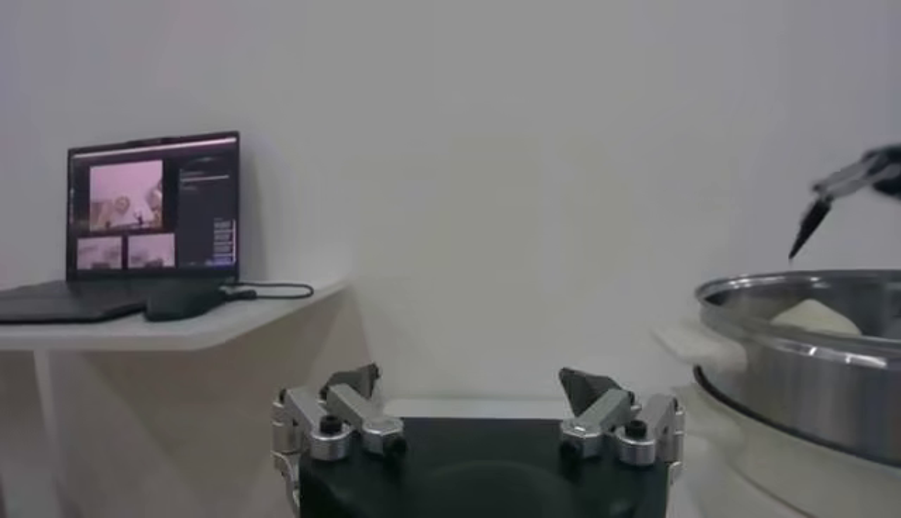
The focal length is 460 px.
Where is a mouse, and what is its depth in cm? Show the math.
Pixel: (179, 301)
Edges: (145, 304), (225, 296)
Span in the image = √((225 − 145)² + (304 − 296)²) = 80 px
True span ≈ 9.4 cm
Depth = focal length × true span ÷ span in the image = 460 × 9.4 ÷ 80 = 54.0 cm
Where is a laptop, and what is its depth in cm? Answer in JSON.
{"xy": [151, 204], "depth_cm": 83.0}
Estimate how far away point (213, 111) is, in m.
0.835
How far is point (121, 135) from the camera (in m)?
0.883
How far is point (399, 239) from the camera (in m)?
0.779
